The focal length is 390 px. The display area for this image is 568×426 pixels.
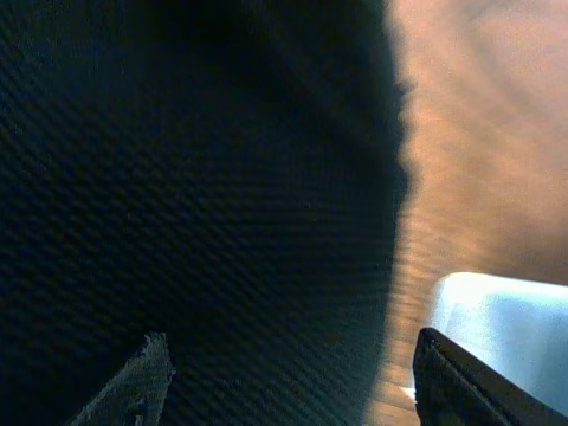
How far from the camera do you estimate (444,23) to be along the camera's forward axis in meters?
0.196

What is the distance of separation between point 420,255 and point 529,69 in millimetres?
126

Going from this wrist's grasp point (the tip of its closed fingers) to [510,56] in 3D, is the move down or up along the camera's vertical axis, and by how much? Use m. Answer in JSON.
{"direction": "up", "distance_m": 0.121}

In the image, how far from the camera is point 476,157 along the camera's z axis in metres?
0.208

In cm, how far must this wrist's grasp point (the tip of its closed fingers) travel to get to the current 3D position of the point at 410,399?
14.1

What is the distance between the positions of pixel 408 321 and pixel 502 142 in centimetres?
11.2

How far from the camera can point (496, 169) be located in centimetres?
21.3

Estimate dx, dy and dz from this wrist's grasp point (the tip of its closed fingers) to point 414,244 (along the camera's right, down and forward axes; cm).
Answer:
(6.8, -1.8, 10.2)

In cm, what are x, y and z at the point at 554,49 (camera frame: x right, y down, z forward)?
(15.8, -9.6, 22.3)

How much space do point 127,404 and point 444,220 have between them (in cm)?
17.2

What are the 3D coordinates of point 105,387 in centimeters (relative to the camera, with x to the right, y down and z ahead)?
(-3.5, 3.5, 7.5)

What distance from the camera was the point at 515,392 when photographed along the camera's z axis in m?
0.063

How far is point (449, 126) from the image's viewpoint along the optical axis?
0.658 feet

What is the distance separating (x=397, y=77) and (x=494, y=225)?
0.100 meters

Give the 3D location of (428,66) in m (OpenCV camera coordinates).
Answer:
(0.074, -0.074, 0.194)

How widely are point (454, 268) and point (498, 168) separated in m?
0.061

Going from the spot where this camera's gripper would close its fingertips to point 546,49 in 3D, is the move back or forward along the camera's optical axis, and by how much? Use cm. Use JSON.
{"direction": "forward", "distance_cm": 12.6}

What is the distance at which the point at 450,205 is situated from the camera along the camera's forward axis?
203 mm

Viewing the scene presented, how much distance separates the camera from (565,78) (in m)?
0.228

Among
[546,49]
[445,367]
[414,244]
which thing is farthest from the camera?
[546,49]

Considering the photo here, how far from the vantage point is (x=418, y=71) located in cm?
19.2

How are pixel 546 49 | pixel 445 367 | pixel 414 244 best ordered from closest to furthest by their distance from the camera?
pixel 445 367, pixel 414 244, pixel 546 49

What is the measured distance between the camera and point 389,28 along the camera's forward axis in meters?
0.185

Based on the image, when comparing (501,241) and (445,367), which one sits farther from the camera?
(501,241)

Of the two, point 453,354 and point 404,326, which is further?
point 404,326

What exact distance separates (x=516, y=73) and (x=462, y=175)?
6.9cm
